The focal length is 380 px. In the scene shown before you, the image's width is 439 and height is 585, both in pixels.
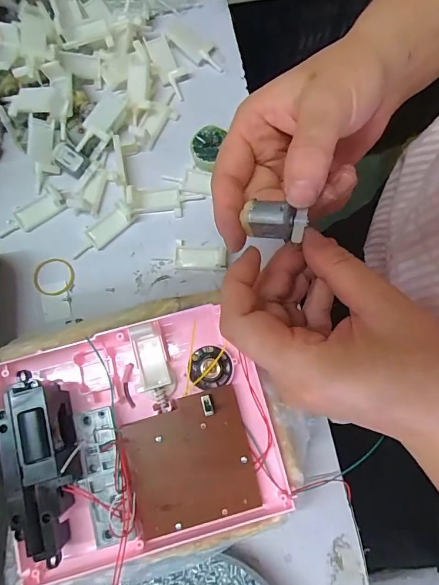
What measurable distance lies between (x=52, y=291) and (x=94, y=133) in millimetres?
129

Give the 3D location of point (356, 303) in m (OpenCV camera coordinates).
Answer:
(0.064, 0.005, 0.179)

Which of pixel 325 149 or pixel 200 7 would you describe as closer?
pixel 325 149

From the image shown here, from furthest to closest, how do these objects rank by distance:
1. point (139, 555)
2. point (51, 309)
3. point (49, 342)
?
1. point (51, 309)
2. point (49, 342)
3. point (139, 555)

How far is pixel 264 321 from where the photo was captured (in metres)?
0.171

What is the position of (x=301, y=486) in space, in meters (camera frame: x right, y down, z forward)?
(0.051, 0.119, 0.235)

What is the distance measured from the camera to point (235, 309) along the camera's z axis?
174mm

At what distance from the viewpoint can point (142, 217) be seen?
0.310m

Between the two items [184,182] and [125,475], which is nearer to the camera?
[125,475]

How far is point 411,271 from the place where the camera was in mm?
256

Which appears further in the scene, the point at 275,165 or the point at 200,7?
the point at 200,7

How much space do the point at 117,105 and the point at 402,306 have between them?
0.876 ft

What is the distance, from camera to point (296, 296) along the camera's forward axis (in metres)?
0.215

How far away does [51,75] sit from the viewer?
0.306 m

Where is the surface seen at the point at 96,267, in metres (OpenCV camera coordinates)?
(-0.097, -0.020, 0.300)

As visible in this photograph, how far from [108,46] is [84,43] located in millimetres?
19

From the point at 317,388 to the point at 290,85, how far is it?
161mm

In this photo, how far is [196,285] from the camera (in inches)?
11.70

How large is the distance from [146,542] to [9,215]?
0.842 feet

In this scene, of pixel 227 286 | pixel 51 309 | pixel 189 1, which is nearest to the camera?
pixel 227 286

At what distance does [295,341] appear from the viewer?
0.166 m

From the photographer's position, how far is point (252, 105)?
0.215m

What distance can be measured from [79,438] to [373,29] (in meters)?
0.296
